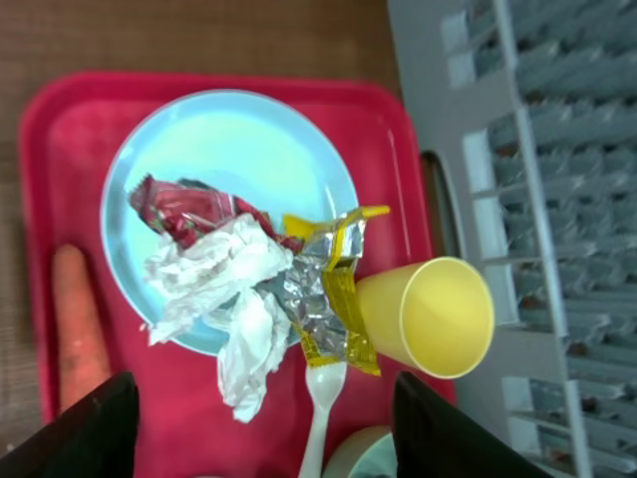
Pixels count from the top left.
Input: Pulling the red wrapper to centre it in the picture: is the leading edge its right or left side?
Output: Right
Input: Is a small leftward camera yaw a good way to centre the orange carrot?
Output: Yes
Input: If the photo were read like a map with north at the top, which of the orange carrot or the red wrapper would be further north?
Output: The red wrapper
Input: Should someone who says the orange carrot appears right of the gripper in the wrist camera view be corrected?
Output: Yes
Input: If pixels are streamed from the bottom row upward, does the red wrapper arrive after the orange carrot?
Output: Yes
